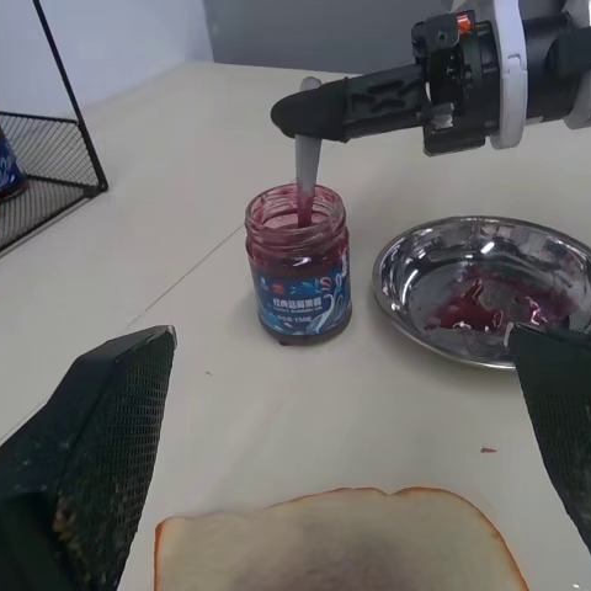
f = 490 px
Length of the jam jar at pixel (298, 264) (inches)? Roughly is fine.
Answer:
3 inches, roughly.
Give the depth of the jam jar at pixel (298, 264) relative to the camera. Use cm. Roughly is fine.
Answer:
Looks like 24 centimetres.
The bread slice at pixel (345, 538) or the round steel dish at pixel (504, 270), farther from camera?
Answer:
The round steel dish, I'd say.
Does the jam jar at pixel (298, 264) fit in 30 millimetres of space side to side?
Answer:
no
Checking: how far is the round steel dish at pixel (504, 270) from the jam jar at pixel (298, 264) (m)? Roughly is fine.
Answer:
Just about 0.15 metres.
